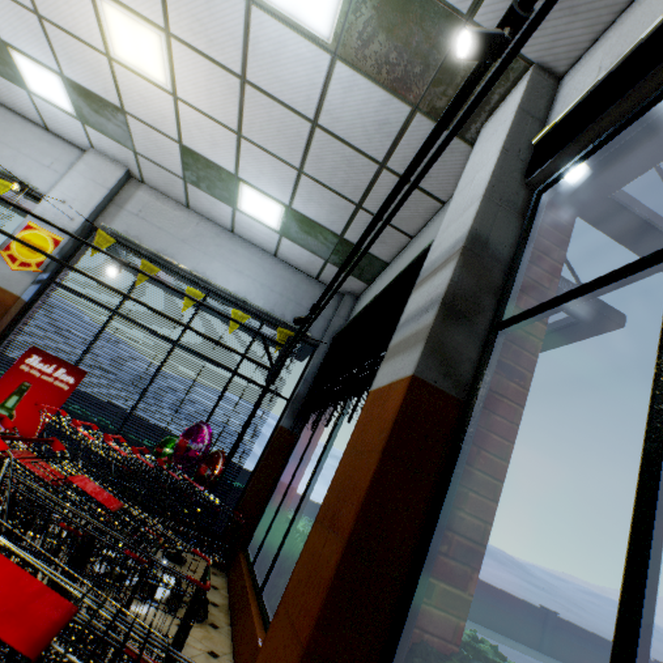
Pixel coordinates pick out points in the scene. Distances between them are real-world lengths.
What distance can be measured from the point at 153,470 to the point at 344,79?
425 cm

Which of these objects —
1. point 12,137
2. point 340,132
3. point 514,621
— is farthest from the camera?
point 514,621

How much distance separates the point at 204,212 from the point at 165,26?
342 centimetres

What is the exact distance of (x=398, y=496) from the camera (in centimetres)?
205

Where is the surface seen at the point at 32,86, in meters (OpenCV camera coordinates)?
(-4.55, -3.73, 6.62)

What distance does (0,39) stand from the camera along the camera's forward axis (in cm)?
595

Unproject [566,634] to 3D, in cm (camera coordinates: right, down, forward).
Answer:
(934, 1200, 1609)

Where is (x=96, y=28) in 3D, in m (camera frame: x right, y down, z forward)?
(-2.70, -3.50, 4.97)

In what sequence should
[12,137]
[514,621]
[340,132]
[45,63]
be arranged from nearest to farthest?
[340,132]
[45,63]
[12,137]
[514,621]

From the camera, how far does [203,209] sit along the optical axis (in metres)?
7.65

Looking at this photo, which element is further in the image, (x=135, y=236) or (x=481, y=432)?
(x=135, y=236)

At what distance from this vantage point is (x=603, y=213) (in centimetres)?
275

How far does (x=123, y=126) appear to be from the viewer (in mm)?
6460

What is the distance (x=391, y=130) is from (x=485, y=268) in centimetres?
250

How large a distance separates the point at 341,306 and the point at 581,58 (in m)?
5.32

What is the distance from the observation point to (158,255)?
750cm

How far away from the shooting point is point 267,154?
18.3ft

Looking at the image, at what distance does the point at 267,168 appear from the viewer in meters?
5.81

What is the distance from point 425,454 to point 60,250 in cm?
702

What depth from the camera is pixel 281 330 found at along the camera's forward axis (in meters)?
7.42

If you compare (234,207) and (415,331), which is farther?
(234,207)

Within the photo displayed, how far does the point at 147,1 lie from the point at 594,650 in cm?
2352

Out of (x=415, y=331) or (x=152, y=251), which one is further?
(x=152, y=251)
